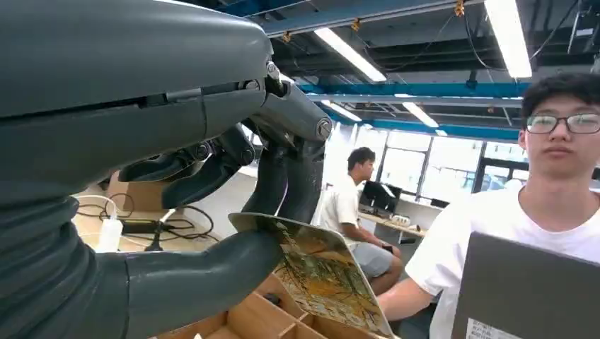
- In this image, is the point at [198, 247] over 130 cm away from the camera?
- nope
